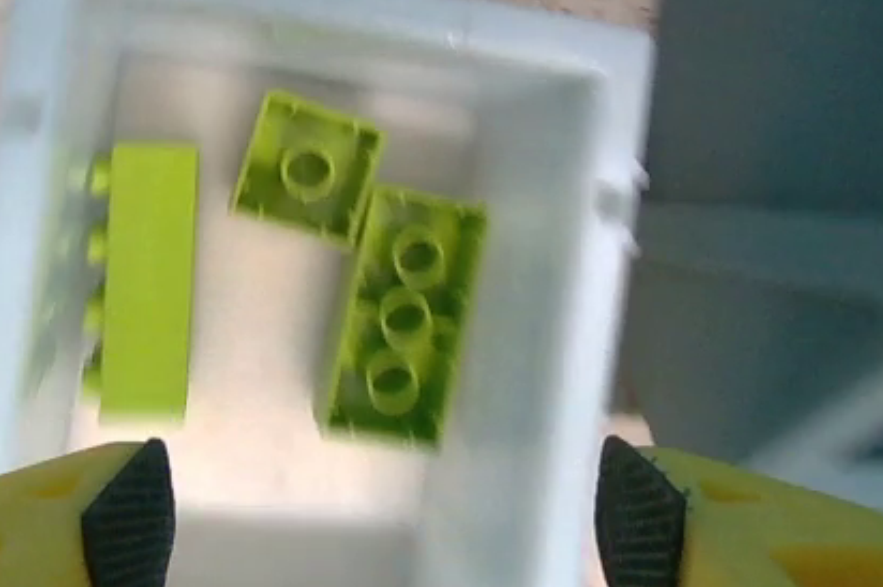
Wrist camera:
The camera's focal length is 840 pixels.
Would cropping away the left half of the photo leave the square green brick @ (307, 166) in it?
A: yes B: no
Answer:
B
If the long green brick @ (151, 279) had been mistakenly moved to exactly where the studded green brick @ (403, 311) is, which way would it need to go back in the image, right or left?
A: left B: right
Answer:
A
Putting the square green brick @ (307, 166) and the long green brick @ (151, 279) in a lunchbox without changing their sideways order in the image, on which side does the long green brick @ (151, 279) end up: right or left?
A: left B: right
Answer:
A
